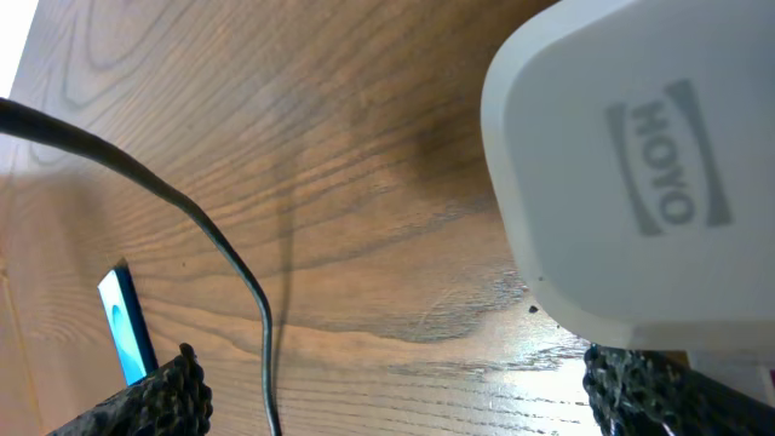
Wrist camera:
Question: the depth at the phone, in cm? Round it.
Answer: 33

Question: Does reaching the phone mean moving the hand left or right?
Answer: left

